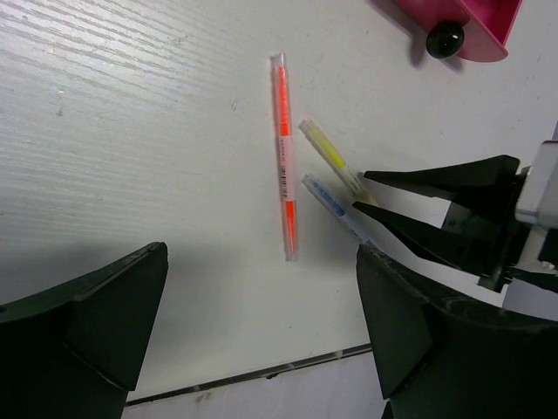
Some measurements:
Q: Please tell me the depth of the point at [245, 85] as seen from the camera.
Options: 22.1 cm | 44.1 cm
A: 22.1 cm
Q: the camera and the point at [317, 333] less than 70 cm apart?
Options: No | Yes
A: Yes
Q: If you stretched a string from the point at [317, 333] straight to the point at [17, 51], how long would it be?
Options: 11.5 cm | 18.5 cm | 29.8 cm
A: 29.8 cm
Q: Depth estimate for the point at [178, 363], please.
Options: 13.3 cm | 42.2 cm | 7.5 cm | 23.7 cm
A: 23.7 cm
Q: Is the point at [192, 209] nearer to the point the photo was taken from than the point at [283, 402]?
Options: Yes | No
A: Yes
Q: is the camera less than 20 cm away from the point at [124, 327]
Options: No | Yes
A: Yes
